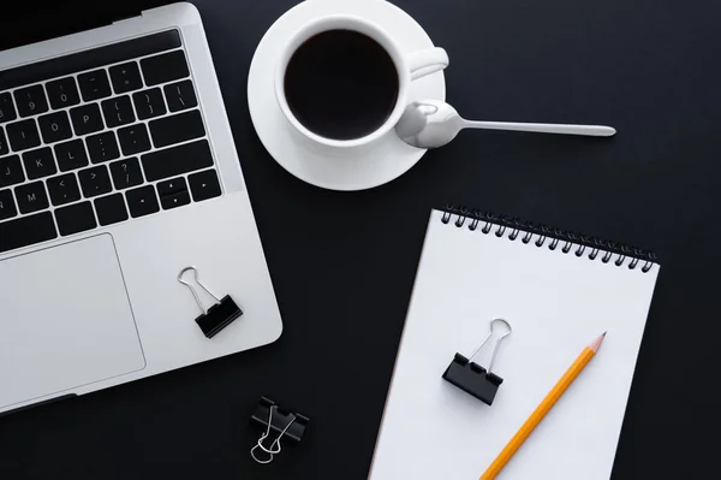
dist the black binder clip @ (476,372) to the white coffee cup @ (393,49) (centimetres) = 20
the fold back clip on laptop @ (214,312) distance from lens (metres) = 0.57
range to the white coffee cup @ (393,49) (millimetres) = 545
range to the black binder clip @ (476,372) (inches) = 23
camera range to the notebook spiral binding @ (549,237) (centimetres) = 60
